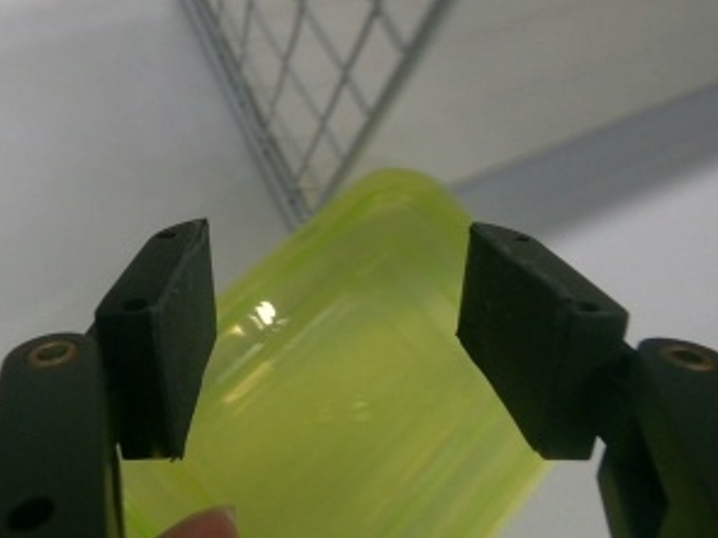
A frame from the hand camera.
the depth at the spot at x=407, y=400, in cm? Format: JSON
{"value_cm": 21.5}
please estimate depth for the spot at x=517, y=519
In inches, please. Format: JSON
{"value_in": 8.5}
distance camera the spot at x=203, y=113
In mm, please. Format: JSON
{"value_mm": 222}
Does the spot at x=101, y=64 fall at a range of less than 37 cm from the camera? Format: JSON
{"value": true}
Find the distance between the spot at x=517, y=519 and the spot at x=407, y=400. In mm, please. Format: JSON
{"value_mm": 63}
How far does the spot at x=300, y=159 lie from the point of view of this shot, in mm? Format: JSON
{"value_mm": 217}
